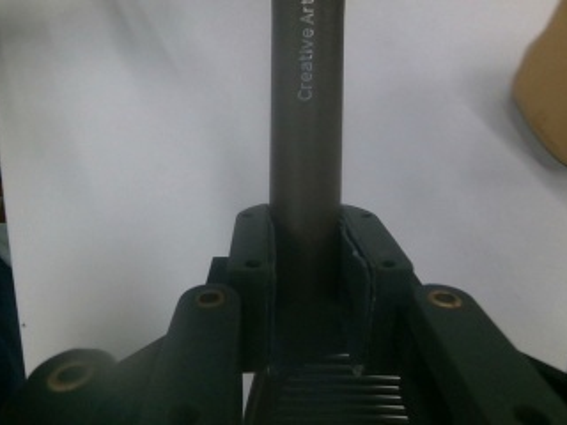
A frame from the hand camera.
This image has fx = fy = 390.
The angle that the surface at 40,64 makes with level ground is 0 deg.
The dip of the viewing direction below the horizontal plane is 66 deg.
